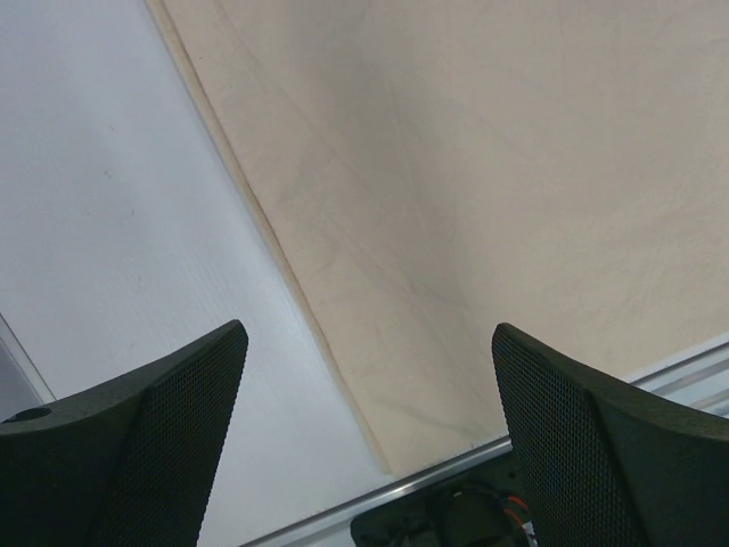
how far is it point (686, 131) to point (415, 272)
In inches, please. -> 9.4 in.
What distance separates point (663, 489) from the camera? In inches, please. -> 2.5 in.
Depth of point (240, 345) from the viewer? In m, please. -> 0.149 m.
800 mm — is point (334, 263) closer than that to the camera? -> Yes.
